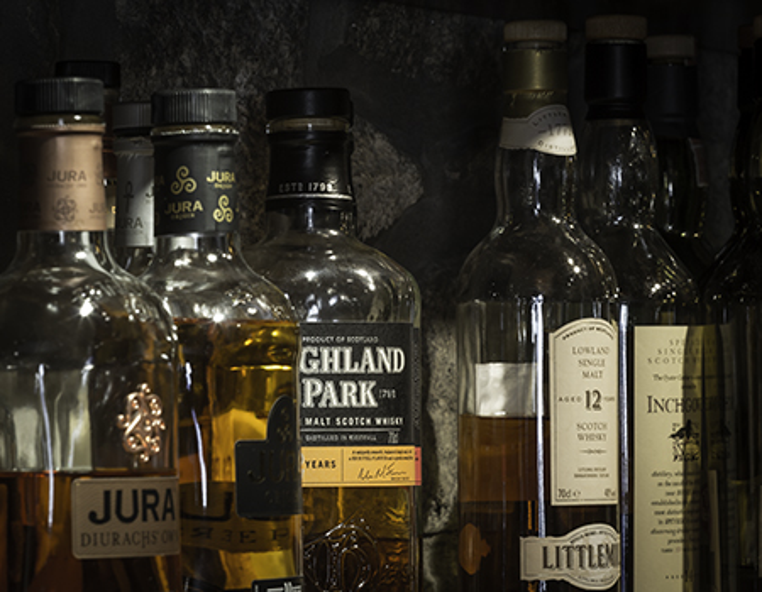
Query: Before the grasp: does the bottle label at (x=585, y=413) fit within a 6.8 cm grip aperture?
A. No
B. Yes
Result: B
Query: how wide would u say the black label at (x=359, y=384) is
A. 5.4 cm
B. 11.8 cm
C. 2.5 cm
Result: A
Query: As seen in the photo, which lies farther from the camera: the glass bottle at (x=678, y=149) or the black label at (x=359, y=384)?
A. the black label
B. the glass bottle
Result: B
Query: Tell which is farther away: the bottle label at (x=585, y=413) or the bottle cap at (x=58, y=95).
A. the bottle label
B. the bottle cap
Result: A
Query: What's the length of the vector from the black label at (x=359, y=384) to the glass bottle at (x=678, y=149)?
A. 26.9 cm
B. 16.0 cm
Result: A
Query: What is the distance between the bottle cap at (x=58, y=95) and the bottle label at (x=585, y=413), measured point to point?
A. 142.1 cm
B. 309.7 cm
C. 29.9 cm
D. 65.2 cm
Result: C
